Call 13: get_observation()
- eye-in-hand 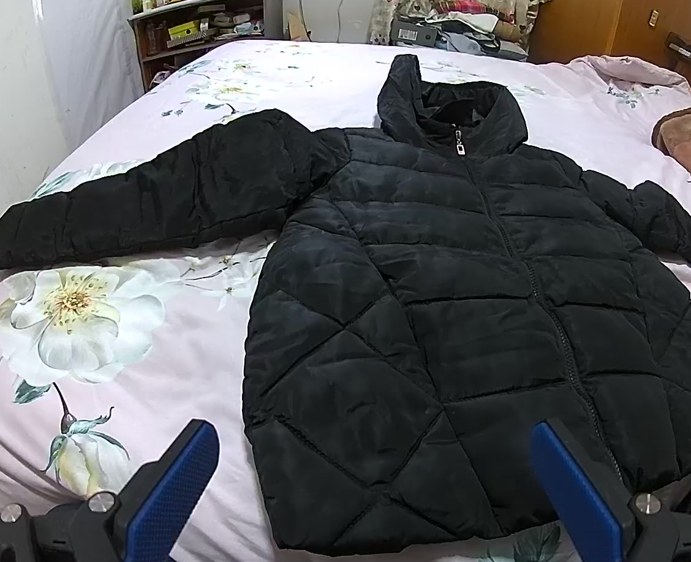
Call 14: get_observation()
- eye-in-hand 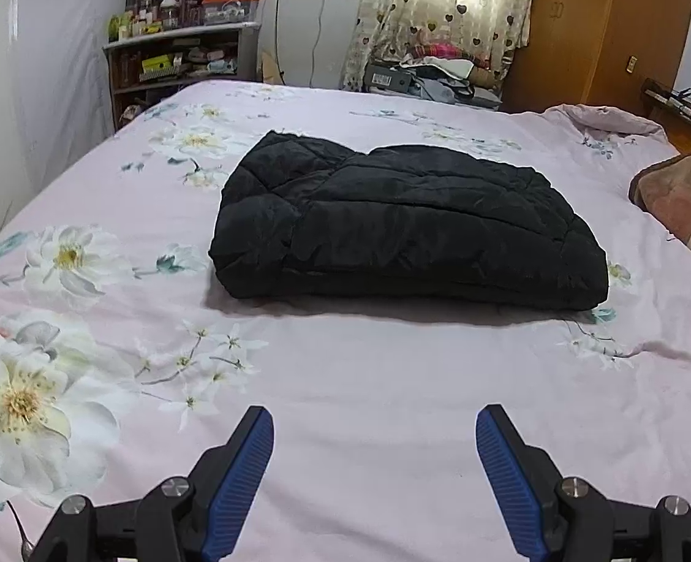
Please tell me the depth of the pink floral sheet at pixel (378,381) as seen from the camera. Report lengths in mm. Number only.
317
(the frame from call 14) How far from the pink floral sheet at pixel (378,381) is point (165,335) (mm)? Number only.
201
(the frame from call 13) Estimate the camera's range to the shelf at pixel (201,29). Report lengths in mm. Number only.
1408
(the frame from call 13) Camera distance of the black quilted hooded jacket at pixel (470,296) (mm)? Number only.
293
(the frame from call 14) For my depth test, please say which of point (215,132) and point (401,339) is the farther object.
point (215,132)
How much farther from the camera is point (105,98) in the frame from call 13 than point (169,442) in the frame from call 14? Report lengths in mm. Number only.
998
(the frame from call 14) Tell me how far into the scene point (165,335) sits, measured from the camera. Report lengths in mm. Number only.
322
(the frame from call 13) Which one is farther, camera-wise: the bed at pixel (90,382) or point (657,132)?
point (657,132)
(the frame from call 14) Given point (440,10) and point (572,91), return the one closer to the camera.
point (572,91)
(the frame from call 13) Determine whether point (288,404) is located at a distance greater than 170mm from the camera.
Yep
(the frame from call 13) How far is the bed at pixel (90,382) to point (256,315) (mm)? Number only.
148
